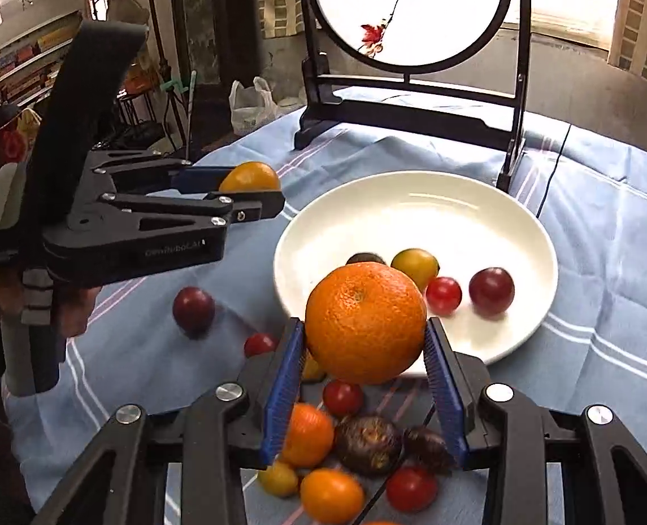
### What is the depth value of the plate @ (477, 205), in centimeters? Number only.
35

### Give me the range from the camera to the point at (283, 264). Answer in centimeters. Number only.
31

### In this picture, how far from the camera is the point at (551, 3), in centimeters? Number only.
65

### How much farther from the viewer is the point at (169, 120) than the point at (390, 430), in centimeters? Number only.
201

